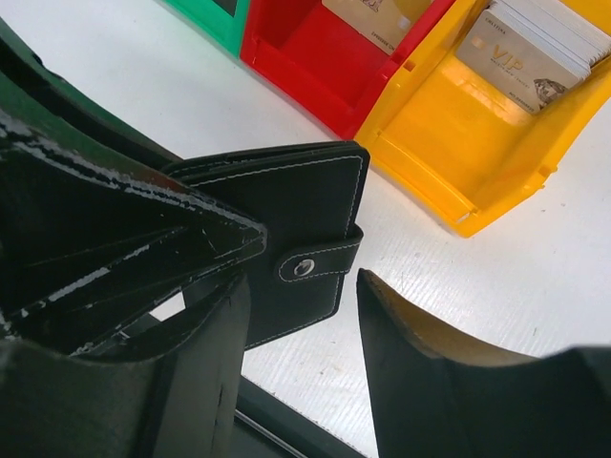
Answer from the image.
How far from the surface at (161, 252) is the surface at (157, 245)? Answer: 4 millimetres
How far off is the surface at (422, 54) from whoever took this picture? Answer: 248 millimetres
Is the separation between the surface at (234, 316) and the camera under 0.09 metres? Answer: No
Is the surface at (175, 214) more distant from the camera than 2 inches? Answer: Yes
